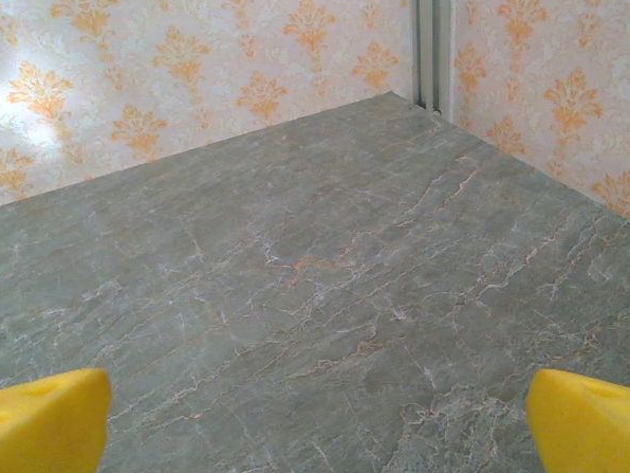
[INFO] distance from camera to pixel (122, 108) (cm): 44.1
[INFO] pixel (322, 472) distance from viewpoint (cm): 17.3
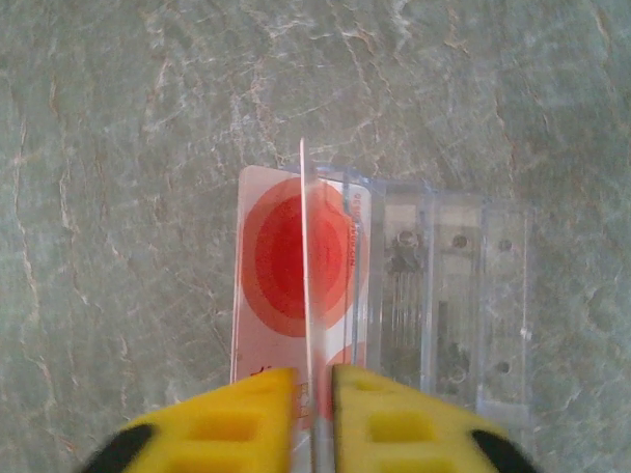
[INFO] distance from camera to pixel (492, 170) (cm): 21.3
[INFO] pixel (570, 433) distance from viewpoint (cm): 19.9
